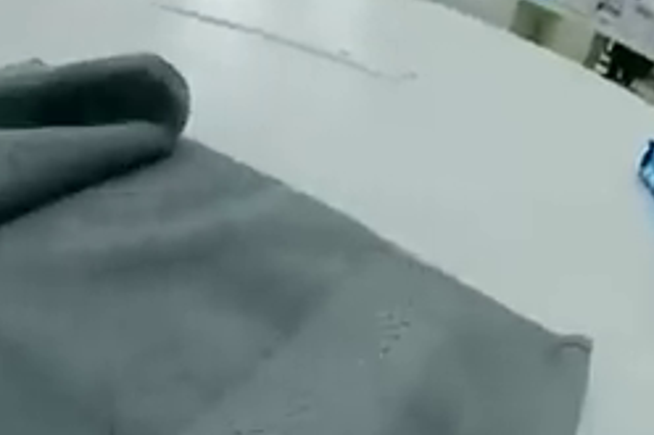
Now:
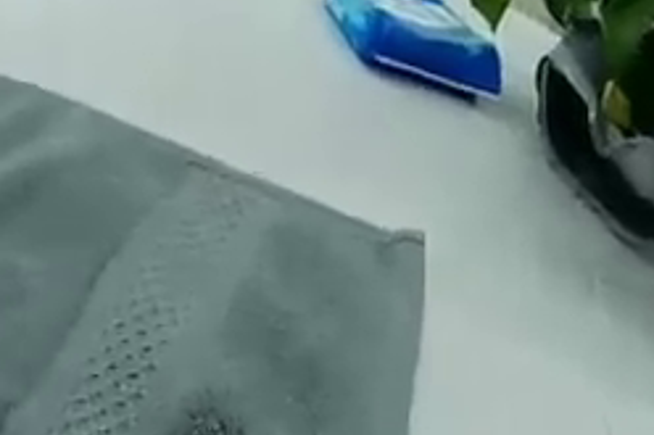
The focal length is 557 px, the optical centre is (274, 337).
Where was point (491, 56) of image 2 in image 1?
out of view
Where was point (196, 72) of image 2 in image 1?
[611, 281]
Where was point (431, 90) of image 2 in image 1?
out of view
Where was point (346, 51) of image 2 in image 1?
out of view
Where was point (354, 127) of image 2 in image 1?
out of view
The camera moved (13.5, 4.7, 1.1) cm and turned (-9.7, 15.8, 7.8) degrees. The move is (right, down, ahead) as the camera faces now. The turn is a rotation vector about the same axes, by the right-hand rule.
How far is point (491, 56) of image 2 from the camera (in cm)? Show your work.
In image 1: out of view, so can't triangulate
Depth ~ 34.2 cm
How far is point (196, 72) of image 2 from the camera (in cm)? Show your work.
In image 1: (611, 281)
Lens distortion: too large to triangulate
Depth ~ 27.0 cm
